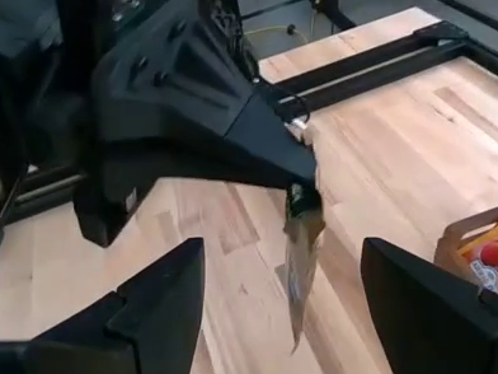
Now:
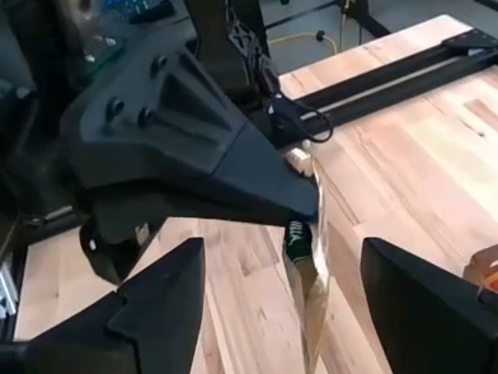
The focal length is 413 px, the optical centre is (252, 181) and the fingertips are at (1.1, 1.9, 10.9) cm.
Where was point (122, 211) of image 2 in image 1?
[129, 169]
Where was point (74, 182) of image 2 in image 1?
[86, 138]
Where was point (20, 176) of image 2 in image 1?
[36, 127]
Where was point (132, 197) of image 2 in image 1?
[142, 156]
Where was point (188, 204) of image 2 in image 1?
[195, 164]
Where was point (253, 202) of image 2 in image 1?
[257, 164]
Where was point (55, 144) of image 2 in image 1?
[71, 99]
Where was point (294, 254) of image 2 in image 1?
[298, 210]
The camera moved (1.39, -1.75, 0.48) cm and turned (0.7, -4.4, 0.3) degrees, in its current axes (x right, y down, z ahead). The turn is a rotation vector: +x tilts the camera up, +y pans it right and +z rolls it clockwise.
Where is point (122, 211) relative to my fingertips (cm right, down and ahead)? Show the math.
In image 1: (129, 169)
Lens distortion: small
Corrected for the turn = (129, 169) rotated by (-0.7, 4.4, -0.3) degrees = (163, 175)
Parallax in x = 163 - 122 = 41 px
Pixels from centre = 163 - 252 = -89 px
Depth = (focal length × move right - pixels from centre × move ahead) / parallax = (413 × 1.39 - (-89) × 0.48) / 41 = (574.07 - (-42.72)) / 41 = 616.79 / 41 = 15.0 cm
Right of the camera = (x - centre x) × depth / focal length = (122 - 252) × 15.0 / 413 = -4.7 cm
Down from the camera = (y - centre y) × depth / focal length = (211 - 181) × 15.0 / 413 = 1.1 cm
Offset = (right, down, depth) - fingertips = (-4.7, 1.1, 15.0) - (1.1, 1.9, 10.9) = (-5.8, -0.8, 4.1) cm
Would closing now pinch that exact spot? no
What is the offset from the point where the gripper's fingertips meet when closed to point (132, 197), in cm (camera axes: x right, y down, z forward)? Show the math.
In image 1: (142, 156)
Lens distortion: small
Corrected for the turn = (142, 156) rotated by (-0.7, 4.4, -0.3) degrees = (175, 162)
Parallax in x = 175 - 132 = 43 px
Pixels from centre = 175 - 252 = -77 px
Depth = (focal length × move right - pixels from centre × move ahead) / parallax = (413 × 1.39 - (-77) × 0.48) / 43 = (574.07 - (-36.96)) / 43 = 611.03 / 43 = 14.2 cm
Right of the camera = (x - centre x) × depth / focal length = (132 - 252) × 14.2 / 413 = -4.1 cm
Down from the camera = (y - centre y) × depth / focal length = (197 - 181) × 14.2 / 413 = 0.6 cm
Offset = (right, down, depth) - fingertips = (-4.1, 0.6, 14.2) - (1.1, 1.9, 10.9) = (-5.2, -1.3, 3.3) cm
Would closing now pinch that exact spot? no
